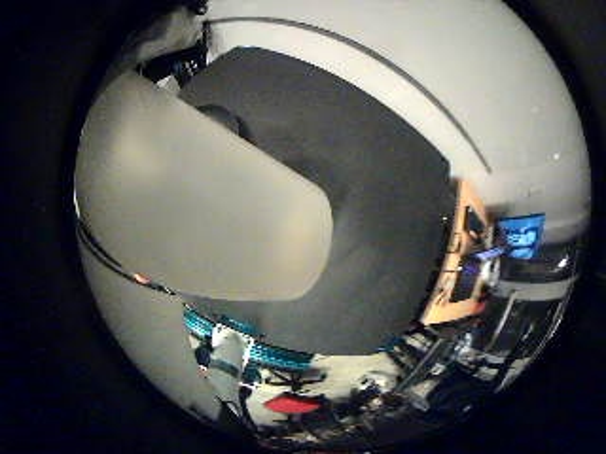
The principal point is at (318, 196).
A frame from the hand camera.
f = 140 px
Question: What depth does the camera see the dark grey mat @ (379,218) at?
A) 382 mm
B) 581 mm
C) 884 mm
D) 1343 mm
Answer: A) 382 mm

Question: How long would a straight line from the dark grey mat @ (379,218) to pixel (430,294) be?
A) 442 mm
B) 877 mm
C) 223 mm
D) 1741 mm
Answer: A) 442 mm

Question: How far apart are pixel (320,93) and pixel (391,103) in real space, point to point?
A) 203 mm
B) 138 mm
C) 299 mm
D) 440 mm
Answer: C) 299 mm

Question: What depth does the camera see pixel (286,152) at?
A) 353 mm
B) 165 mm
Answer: A) 353 mm

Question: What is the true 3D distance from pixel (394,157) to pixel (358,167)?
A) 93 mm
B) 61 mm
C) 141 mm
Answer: C) 141 mm

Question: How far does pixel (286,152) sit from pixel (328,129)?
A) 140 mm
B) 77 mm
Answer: A) 140 mm

